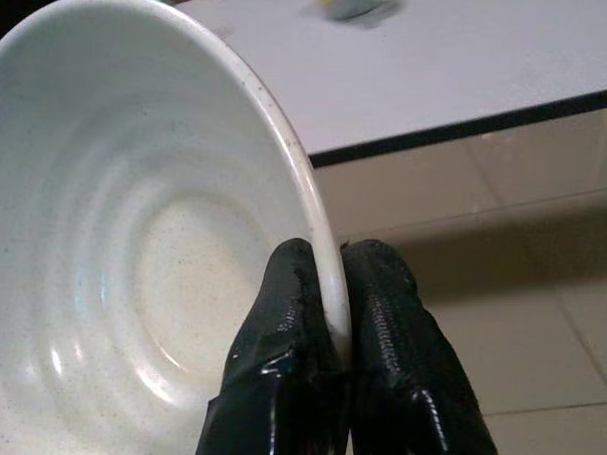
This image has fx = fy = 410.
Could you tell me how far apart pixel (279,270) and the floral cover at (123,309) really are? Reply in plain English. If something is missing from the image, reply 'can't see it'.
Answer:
can't see it
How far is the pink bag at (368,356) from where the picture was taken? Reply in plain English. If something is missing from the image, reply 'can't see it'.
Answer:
can't see it
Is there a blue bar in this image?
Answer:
no
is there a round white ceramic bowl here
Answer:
yes
